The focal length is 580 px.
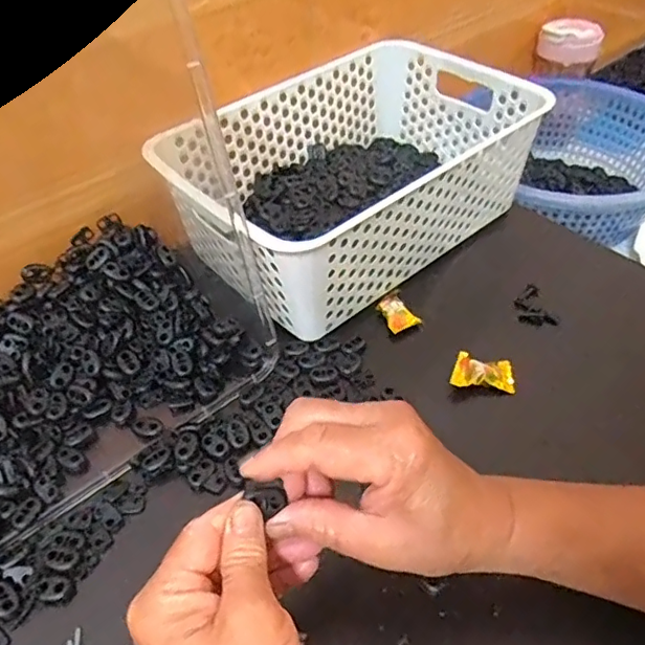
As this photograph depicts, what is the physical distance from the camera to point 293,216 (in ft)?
1.631

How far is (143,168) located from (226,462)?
0.245 m

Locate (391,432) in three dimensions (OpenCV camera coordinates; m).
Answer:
(0.029, 0.047, 0.247)

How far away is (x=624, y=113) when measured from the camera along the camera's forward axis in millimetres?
745

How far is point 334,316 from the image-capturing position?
0.456 m

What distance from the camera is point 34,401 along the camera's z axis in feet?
1.357

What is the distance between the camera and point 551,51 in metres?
0.782

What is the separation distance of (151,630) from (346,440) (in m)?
0.106

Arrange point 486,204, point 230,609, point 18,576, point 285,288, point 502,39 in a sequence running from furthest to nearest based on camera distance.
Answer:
1. point 502,39
2. point 486,204
3. point 285,288
4. point 18,576
5. point 230,609

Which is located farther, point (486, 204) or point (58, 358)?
point (486, 204)

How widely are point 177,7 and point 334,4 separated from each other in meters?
0.190

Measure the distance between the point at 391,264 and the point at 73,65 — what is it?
279 mm

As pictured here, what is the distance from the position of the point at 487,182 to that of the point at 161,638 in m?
0.422

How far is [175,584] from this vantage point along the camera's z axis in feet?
0.784

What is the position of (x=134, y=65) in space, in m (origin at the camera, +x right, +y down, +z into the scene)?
(-0.143, -0.195, 0.444)

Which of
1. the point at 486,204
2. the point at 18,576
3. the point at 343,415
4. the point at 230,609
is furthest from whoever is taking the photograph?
the point at 486,204

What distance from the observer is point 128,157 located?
1.521 ft

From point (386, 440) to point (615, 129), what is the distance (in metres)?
0.697

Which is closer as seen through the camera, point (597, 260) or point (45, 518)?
point (45, 518)

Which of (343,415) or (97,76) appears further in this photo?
(97,76)

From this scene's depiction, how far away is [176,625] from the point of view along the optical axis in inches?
8.91

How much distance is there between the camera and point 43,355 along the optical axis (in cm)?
42.8

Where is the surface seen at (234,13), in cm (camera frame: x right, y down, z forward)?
(-7.1, -24.9, 47.0)
